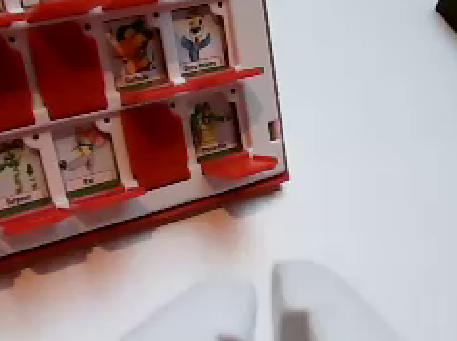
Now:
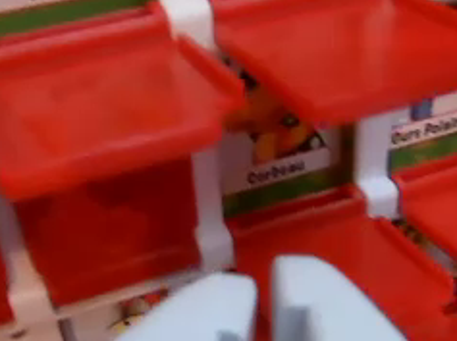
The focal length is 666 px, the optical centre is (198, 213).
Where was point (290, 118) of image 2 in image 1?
[139, 54]
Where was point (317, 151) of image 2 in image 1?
[152, 71]
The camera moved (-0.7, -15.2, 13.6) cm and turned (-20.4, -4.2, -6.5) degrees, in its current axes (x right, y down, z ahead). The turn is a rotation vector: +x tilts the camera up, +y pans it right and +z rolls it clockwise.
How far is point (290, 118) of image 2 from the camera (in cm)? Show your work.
Match in image 1: (139, 54)
Lens distortion: small
Without the rotation = (139, 54) rotated by (20.4, 4.2, 6.5) degrees = (219, -236)
Parallax in y = -236 - 118 = -354 px
Pixels from centre = -236 - 213 = -449 px
Depth = (focal length * move down - pixels from centre * move ahead) / parallax = (666 * (-15.2) - (-449) * 13.6) / (-354) = (-10123.2 - (-6106.4)) / (-354) = -4016.8 / (-354) = 11.3 cm
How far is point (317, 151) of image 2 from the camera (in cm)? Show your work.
Match in image 1: (152, 71)
Lens distortion: small
Without the rotation = (152, 71) rotated by (20.4, 4.2, 6.5) degrees = (232, -212)
Parallax in y = -212 - 151 = -363 px
Pixels from centre = -212 - 213 = -425 px
Depth = (focal length * move down - pixels from centre * move ahead) / parallax = (666 * (-15.2) - (-425) * 13.6) / (-363) = (-10123.2 - (-5780)) / (-363) = -4343.2 / (-363) = 12.0 cm
